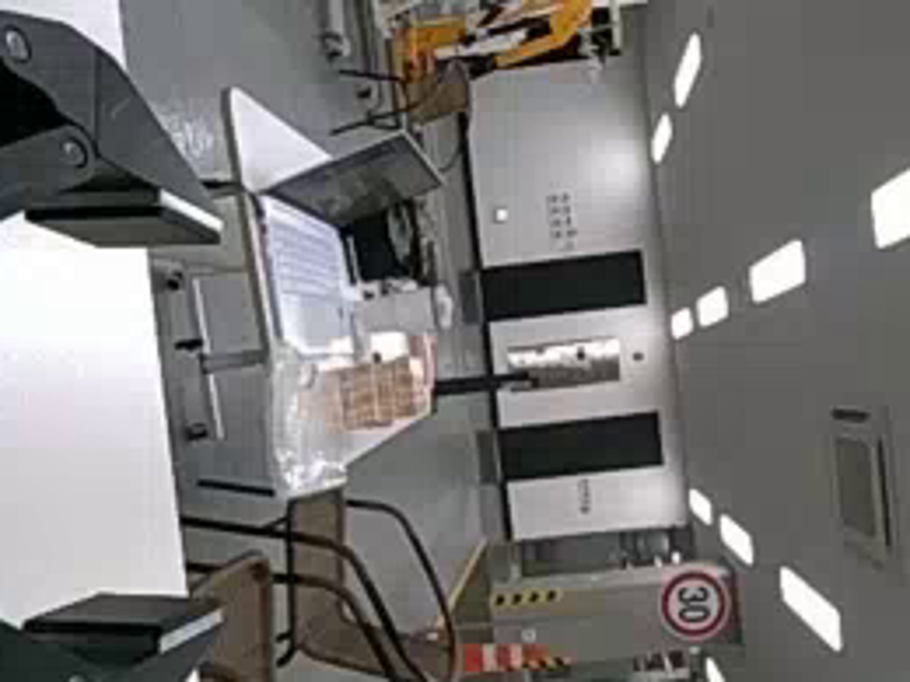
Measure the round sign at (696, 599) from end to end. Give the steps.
True span ~ 45.4 cm
Endpoints: (696, 571), (696, 641)
Apparent span = 641 - 571 = 70 px
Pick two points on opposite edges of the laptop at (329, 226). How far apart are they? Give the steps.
True span ~ 30.8 cm
Endpoints: (273, 319), (382, 140)
Apparent span = sqrt((382 - 273)**2 + (319 - 140)**2) = 210 px
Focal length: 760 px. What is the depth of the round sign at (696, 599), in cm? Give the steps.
Distance from the camera = focal length * true span / apparent span = 760 * 45.4 / 70 = 492.9 cm
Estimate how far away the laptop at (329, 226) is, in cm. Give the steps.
Distance from the camera = focal length * true span / apparent span = 760 * 30.8 / 210 = 111.5 cm
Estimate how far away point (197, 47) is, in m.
2.68
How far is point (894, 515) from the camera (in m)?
3.90
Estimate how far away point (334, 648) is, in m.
1.87
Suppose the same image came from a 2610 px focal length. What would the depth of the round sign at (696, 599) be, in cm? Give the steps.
Distance from the camera = focal length * true span / apparent span = 2610 * 45.4 / 70 = 1692.8 cm
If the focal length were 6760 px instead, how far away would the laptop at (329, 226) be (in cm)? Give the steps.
Distance from the camera = focal length * true span / apparent span = 6760 * 30.8 / 210 = 991.5 cm
